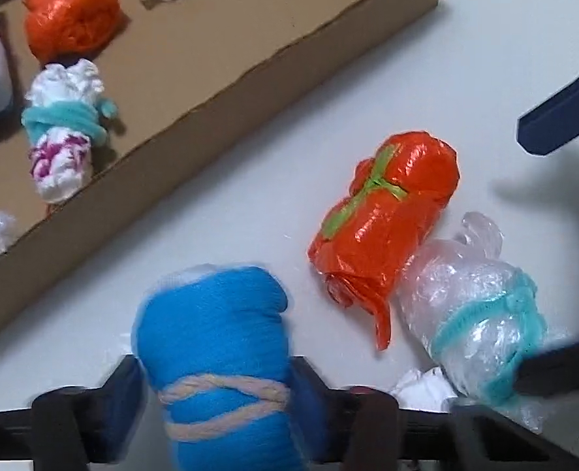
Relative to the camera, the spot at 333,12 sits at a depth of 234 mm.
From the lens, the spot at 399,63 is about 228 mm away.
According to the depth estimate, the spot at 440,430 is 91 mm from the camera.
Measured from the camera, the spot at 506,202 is 201 mm away.
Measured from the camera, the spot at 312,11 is 233 mm away.
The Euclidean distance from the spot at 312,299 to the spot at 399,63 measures 127 mm.
